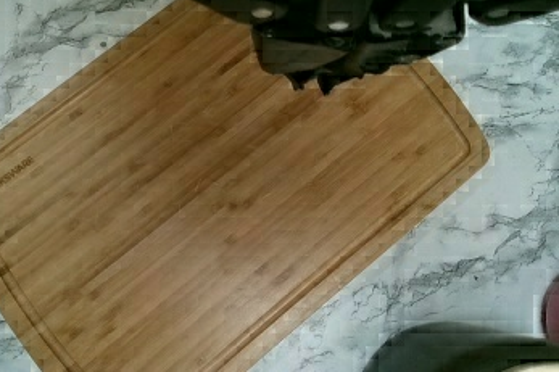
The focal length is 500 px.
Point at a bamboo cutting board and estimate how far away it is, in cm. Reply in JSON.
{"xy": [198, 219], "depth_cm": 42.3}
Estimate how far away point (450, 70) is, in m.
0.459
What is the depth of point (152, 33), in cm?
46.4
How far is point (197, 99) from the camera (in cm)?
44.7
